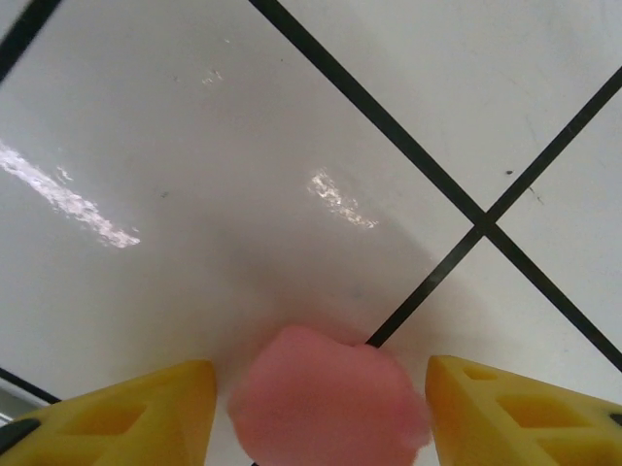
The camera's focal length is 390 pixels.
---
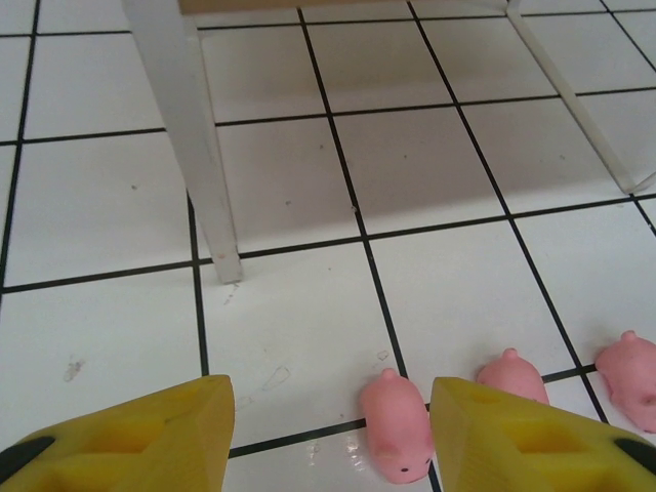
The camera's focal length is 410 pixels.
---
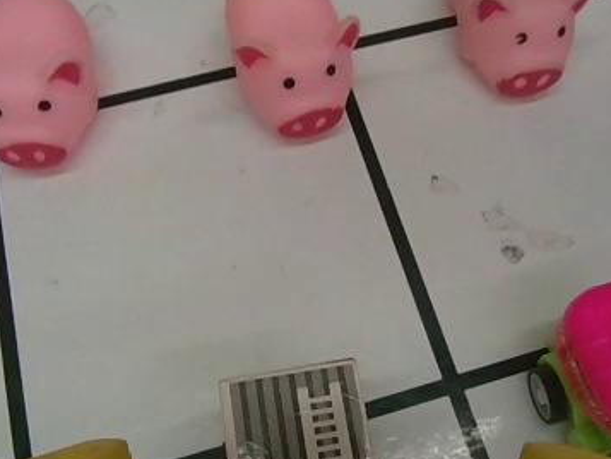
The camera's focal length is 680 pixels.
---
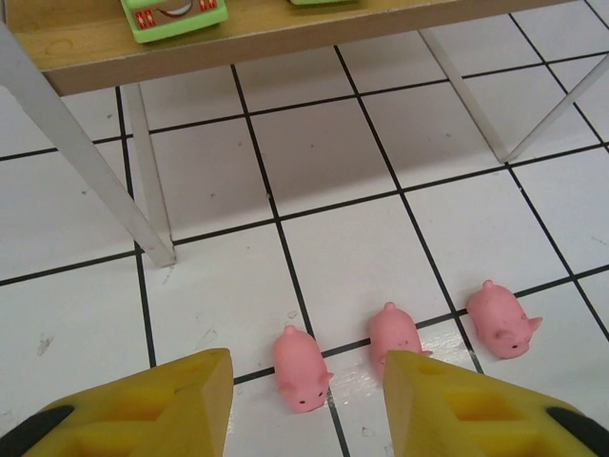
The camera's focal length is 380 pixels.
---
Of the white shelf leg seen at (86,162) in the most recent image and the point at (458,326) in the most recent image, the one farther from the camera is the point at (458,326) in the most recent image.
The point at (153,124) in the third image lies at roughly 187mm from the camera.
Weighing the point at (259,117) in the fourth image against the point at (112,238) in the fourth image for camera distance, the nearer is the point at (112,238) in the fourth image.
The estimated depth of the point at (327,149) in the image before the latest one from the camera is 184mm.
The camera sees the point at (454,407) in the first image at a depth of 75mm.
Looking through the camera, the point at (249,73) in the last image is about 334mm away.
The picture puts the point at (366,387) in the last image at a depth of 235mm.
